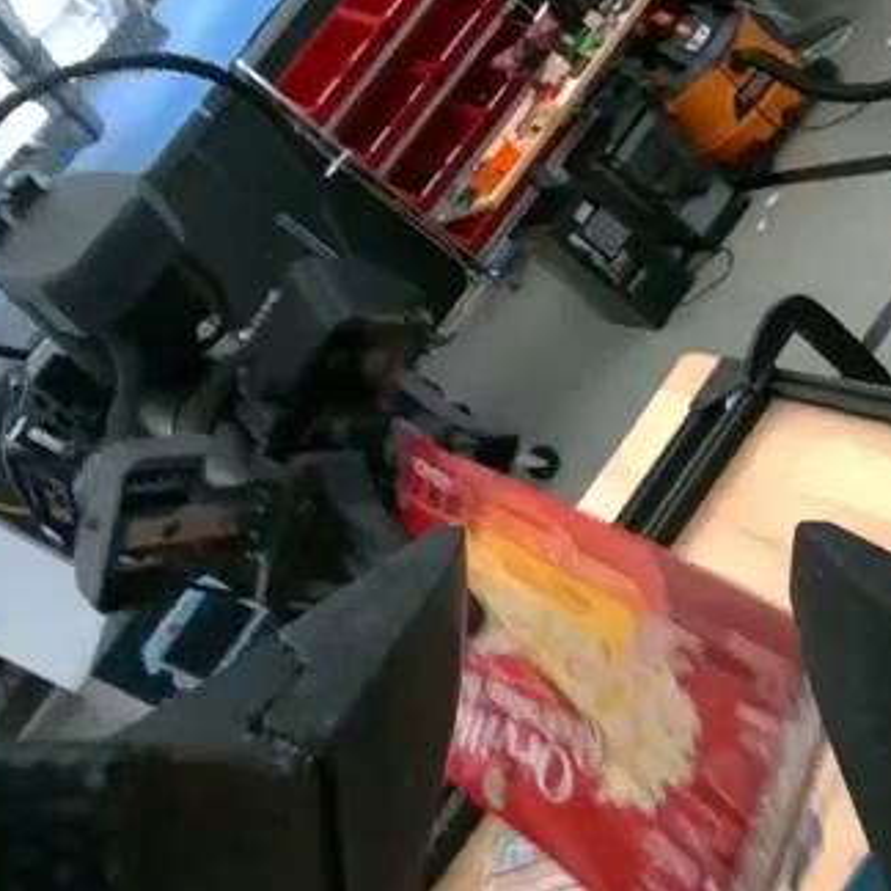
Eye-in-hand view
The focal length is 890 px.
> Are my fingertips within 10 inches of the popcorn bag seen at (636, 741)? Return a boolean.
true
